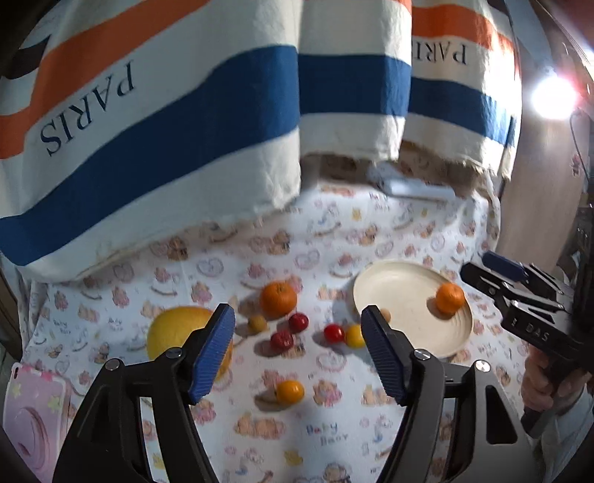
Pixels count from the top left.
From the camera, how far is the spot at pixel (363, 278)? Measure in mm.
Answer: Along the camera's viewing axis, the spot at pixel (363, 278) is 337 millimeters out.
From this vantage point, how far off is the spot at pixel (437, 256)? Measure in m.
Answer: Along the camera's viewing axis, the spot at pixel (437, 256) is 0.387 meters out.
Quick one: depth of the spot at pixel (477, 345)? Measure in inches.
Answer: The range from the camera to the spot at pixel (477, 345) is 9.3 inches.
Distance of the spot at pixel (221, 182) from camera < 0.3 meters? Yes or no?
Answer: yes
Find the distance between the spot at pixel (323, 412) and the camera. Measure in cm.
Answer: The range from the camera to the spot at pixel (323, 412) is 18.6 centimeters.
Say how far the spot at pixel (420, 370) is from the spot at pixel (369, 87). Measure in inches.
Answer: The distance from the spot at pixel (420, 370) to the spot at pixel (369, 87) is 8.8 inches.
